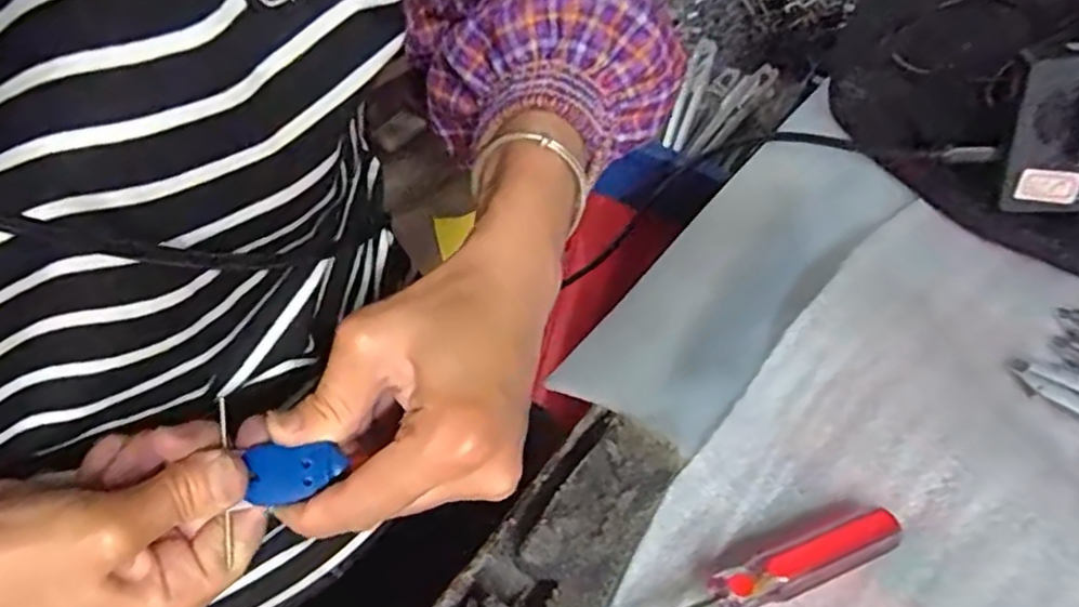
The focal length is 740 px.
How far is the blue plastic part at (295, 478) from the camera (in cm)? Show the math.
Edges: (247, 471), (349, 465)
True size ≈ 3.7 cm
Size in pixels = √((349 - 247)² + (471 - 465)²) = 102 px
Distance = focal length × true size / size in pixels = 740 × 3.7 / 102 = 26.8 cm
